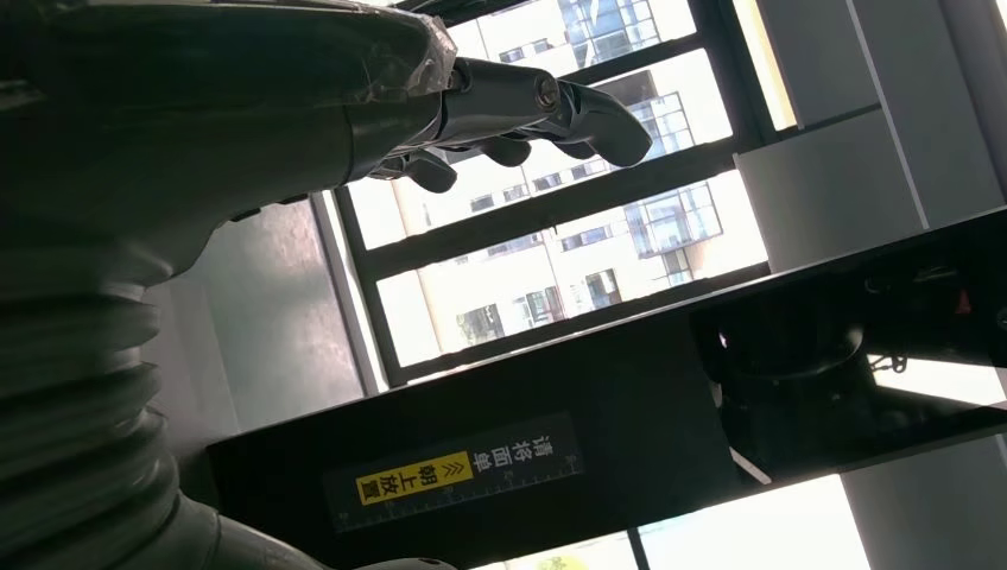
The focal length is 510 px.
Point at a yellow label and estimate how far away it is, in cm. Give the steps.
Pixel: (442, 472)
Endpoints: (359, 492), (470, 464)
Apparent span = √((470 - 359)² + (492 - 464)²) = 114 px
True span ≈ 8.2 cm
Depth = focal length × true span / apparent span = 510 × 8.2 / 114 = 36.7 cm
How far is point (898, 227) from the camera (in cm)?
152.9
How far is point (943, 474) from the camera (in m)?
1.415
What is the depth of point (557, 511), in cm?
34.3
